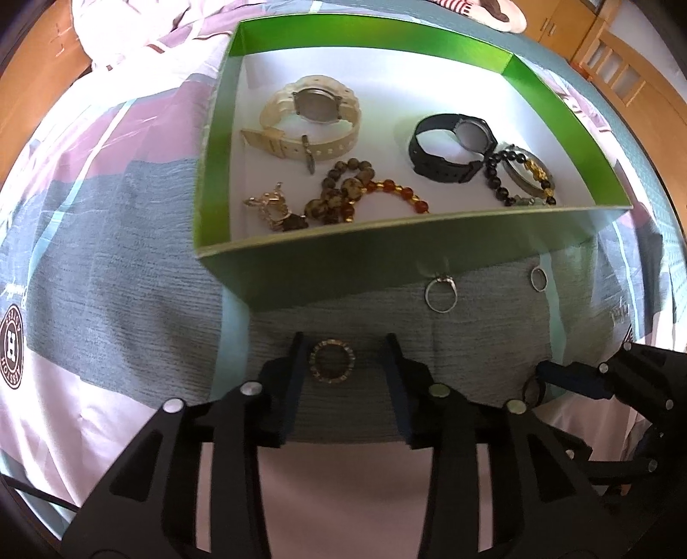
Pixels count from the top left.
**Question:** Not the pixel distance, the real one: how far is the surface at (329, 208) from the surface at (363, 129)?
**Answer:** 3.3 in

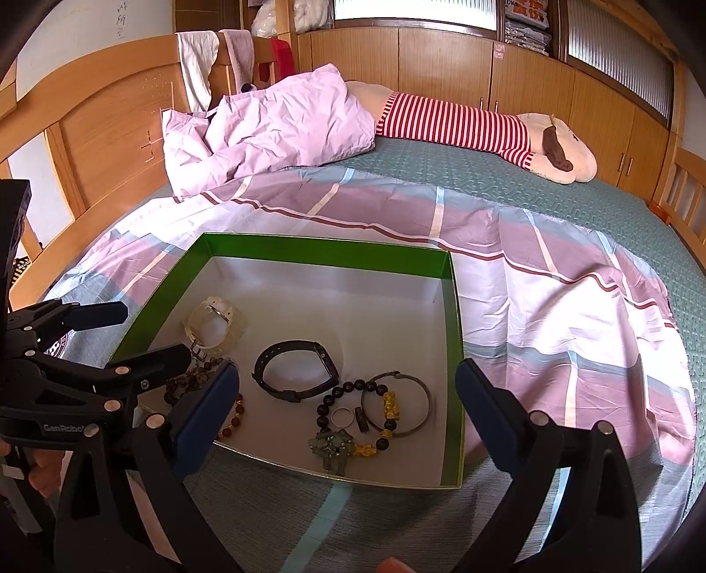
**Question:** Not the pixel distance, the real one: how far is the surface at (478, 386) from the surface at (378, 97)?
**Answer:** 37.6 in

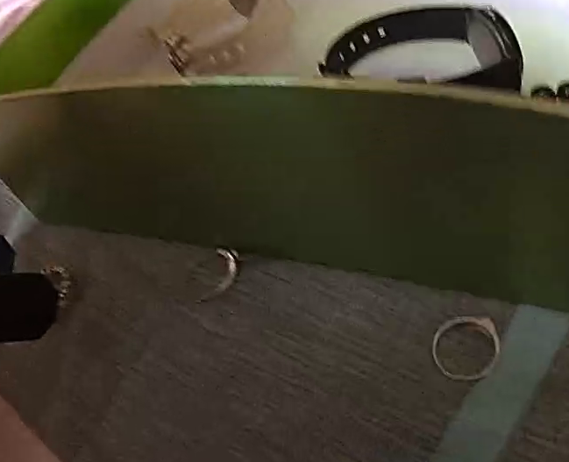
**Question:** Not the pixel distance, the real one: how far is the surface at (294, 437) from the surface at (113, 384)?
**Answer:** 2.5 in

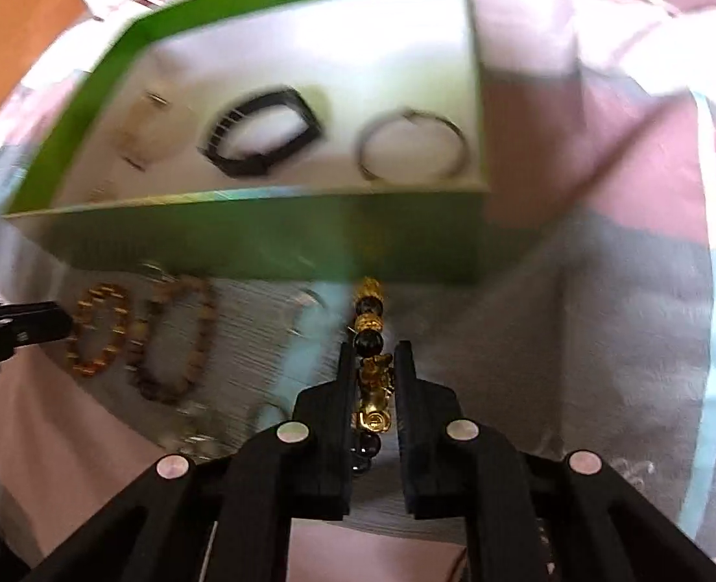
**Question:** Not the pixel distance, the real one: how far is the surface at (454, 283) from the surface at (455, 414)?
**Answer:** 3.4 in

